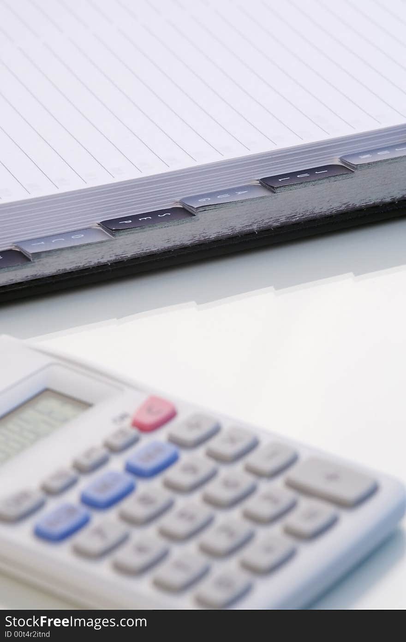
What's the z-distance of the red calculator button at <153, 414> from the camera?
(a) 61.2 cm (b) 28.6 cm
b
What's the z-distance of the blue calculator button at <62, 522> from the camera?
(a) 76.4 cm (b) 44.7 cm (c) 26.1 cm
c
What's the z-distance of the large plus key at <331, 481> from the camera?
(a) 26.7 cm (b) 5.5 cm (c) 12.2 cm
a
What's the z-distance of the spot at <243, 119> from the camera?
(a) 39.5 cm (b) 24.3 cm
a
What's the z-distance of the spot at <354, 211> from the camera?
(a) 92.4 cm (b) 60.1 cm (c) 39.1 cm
c
